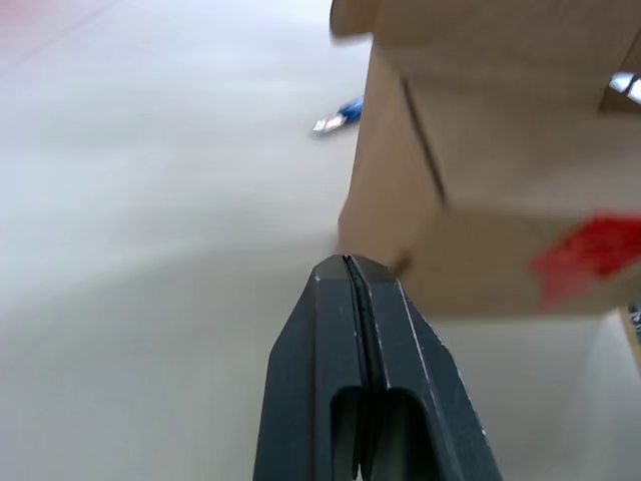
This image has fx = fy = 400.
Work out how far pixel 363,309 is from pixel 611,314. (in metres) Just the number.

0.173

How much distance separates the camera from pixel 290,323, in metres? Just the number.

0.067

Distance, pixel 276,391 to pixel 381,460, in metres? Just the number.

0.021

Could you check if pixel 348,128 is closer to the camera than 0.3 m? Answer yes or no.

Yes.

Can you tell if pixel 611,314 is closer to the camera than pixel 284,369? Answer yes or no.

No.

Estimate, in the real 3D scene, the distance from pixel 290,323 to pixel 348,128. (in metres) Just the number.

0.190

